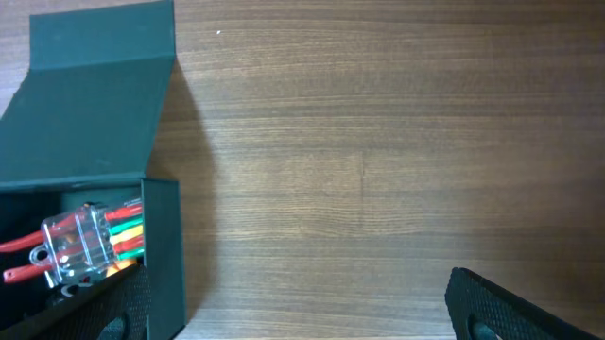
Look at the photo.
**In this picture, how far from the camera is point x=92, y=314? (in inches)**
2.7 inches

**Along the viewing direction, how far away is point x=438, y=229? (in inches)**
14.4 inches

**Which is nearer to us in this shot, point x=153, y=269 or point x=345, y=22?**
point x=153, y=269

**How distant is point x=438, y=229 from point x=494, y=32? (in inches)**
10.2 inches

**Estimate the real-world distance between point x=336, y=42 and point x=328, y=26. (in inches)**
0.9 inches

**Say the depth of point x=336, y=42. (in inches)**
15.4 inches

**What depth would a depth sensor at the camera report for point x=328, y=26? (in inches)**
15.5 inches

